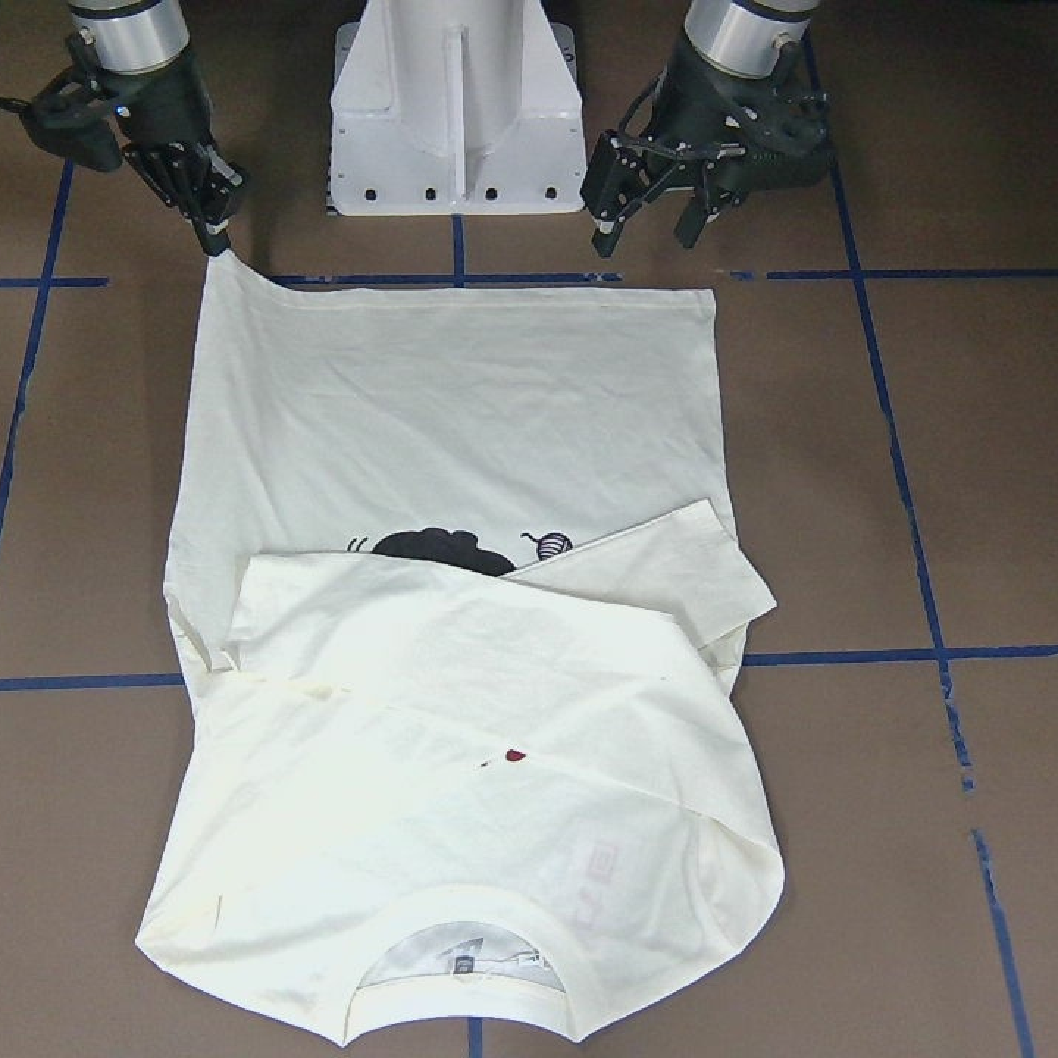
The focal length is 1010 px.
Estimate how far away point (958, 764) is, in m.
0.818
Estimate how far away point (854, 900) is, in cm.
77.3
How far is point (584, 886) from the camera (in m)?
0.764
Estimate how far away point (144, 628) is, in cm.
84.1
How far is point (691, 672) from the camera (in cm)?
81.2
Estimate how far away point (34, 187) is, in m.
1.019
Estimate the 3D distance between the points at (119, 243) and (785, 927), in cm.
87.0
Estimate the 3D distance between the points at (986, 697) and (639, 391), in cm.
40.2
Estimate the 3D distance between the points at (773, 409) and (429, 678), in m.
0.411
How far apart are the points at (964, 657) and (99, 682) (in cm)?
71.5
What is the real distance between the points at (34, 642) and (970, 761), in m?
0.764
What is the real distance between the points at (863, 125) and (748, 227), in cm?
20.8
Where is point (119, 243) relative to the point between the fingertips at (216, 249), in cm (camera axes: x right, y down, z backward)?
-12.7, -3.4, -9.8
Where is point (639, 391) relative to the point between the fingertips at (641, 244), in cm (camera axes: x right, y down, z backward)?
1.2, 10.1, -12.9
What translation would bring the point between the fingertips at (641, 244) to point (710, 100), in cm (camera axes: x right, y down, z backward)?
2.9, -4.9, 15.9
